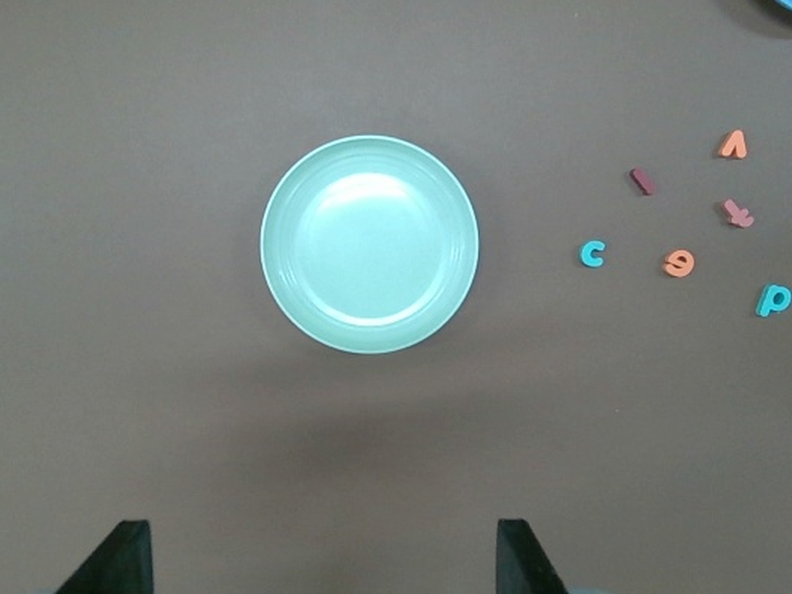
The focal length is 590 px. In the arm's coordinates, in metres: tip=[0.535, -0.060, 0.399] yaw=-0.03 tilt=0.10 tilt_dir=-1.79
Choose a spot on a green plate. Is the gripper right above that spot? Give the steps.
Green plate: at (368, 232)
Where the gripper would land: (359, 298)
Offset right in the image ≈ 0.011 m
Offset up in the image ≈ 0.061 m
Image right, in the arm's axes = (cos(yaw), sin(yaw)) = (cos(-0.03), sin(-0.03)) = (1.000, -0.030)
Image up, in the arm's axes = (-sin(yaw), cos(yaw)) = (0.030, 1.000)
Move = offset right × image right + offset up × image up = 0.011 × (1.000, -0.030) + 0.061 × (0.030, 1.000) = (0.013, 0.061) m
Target = tip + move = (0.535, -0.060) + (0.013, 0.061) = (0.548, 0.001) m
Length of the move = √(0.013² + 0.061²) = 0.062 m
Lined up (within 0.02 m)? 0.062 ≥ 0.02, so no
